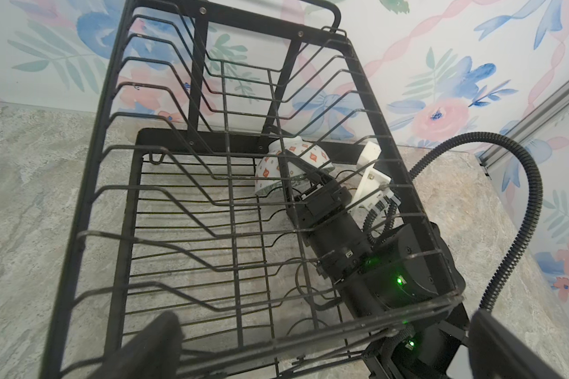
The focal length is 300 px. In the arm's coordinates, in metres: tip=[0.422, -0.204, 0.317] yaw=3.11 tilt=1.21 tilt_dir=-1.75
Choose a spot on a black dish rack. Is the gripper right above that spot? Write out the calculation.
Black dish rack: at (179, 243)
Spot straight below the gripper: (273, 363)
Gap right in the image ~ -0.076 m
Gap up in the image ~ 0.152 m
Image right, in the arm's axes = (cos(yaw), sin(yaw)) = (cos(3.11), sin(3.11)) = (-1.000, 0.032)
Image up, in the arm's axes = (-sin(yaw), cos(yaw)) = (-0.032, -1.000)
Move = gap right * image right + gap up * image up = -0.076 * (-1.000, 0.032) + 0.152 * (-0.032, -1.000) = (0.071, -0.154) m
Target = tip + move = (0.422, -0.204) + (0.071, -0.154) = (0.493, -0.358) m
Distance to move = sqrt(0.071**2 + (-0.154)**2) = 0.170 m
Lined up (within 0.02 m)? 0.170 >= 0.02, so no
